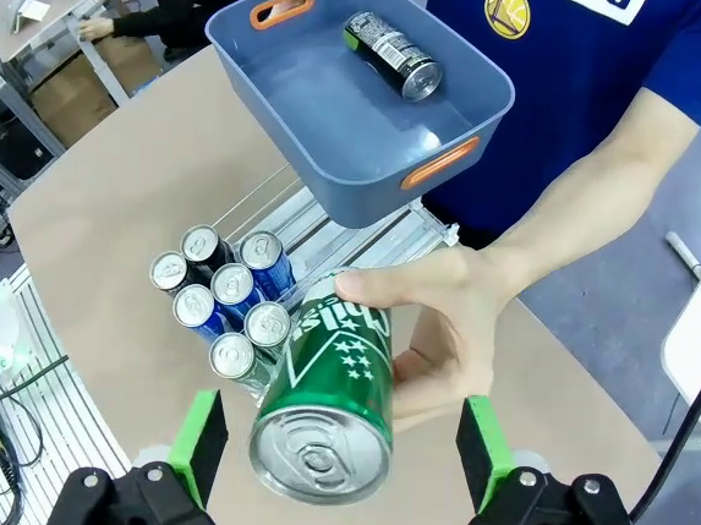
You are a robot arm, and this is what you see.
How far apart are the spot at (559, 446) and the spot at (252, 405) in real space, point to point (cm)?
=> about 44.3 cm
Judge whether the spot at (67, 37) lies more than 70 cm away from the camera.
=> yes
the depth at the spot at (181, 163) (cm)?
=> about 74.1 cm
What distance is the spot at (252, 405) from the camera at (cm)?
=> about 58.2 cm
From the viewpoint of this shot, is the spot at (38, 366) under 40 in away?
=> yes
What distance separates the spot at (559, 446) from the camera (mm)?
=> about 539 mm
